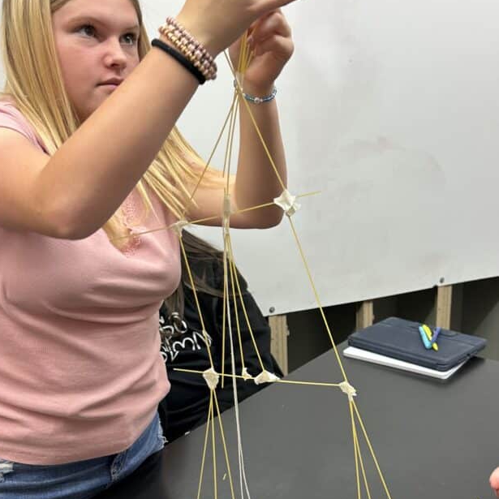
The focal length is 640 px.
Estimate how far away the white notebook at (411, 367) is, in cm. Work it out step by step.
Edges: (343, 354), (460, 369)
Actual size ~ 20.2 cm
Apparent size = sqrt((460 - 343)**2 + (369 - 354)**2) = 118 px
Distance from the camera = focal length * actual size / apparent size = 640 * 20.2 / 118 = 109.6 cm
